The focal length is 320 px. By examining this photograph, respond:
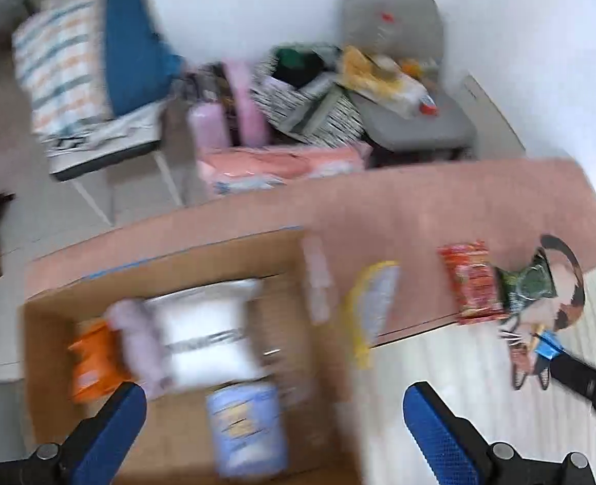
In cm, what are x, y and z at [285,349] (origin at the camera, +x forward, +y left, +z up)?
(34.9, 1.4, -12.4)

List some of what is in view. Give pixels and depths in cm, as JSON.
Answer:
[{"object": "yellow-edged pack", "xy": [374, 302], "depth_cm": 35.9}, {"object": "red snack packet", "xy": [474, 279], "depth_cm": 37.5}, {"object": "dark green packet", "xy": [528, 284], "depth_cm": 36.3}, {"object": "orange packet", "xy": [91, 364], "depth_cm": 29.0}, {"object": "white pack", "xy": [209, 333], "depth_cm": 30.0}, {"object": "pink sheet", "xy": [425, 210], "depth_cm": 44.0}]

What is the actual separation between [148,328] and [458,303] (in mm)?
392

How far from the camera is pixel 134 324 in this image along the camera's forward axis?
1.006ft

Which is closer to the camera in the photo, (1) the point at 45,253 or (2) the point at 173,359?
(2) the point at 173,359

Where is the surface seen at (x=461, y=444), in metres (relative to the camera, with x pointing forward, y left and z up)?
(0.063, -0.046, -0.051)

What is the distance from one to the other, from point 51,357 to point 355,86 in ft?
3.331

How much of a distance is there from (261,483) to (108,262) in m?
0.356

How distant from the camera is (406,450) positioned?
0.312m

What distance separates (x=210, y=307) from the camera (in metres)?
0.328

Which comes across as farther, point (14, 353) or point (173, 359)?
point (14, 353)

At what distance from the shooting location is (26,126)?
58.78 inches

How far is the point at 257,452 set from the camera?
26.9cm

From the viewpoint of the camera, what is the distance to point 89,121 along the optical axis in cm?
76.7

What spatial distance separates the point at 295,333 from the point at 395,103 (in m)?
0.814

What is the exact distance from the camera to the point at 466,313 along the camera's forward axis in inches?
14.41

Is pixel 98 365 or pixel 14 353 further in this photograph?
pixel 14 353

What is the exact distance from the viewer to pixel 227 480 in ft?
0.923
